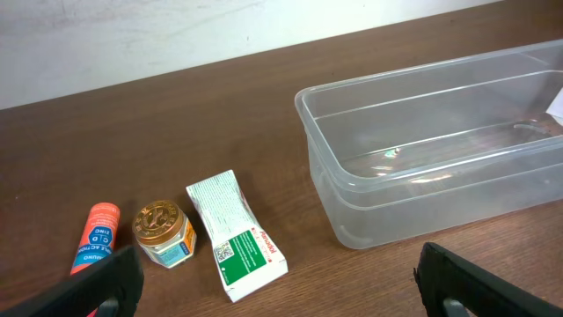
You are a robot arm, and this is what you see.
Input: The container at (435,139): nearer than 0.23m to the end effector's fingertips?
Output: No.
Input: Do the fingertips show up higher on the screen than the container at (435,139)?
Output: No.
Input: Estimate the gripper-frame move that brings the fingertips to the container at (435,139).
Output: 0.187m right; 0.060m down; 0.254m forward.
